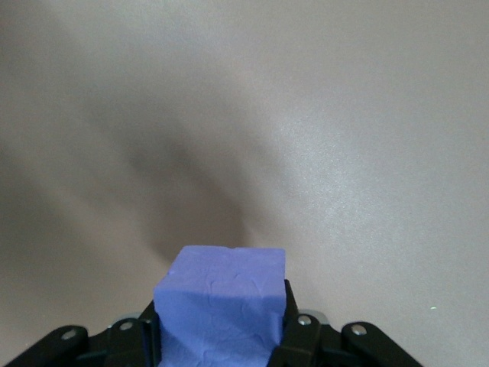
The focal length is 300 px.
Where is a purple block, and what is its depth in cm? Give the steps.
Position in the image: (219, 297)
Endpoints: (155, 306), (285, 306)
Size in pixels = 285 - 155 = 130 px
Real size ≈ 5.6 cm
Distance = focal length · real size / size in pixels = 300 · 5.6 / 130 = 12.9 cm
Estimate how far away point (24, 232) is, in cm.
25.3
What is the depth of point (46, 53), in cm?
23.4
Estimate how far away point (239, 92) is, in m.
0.227
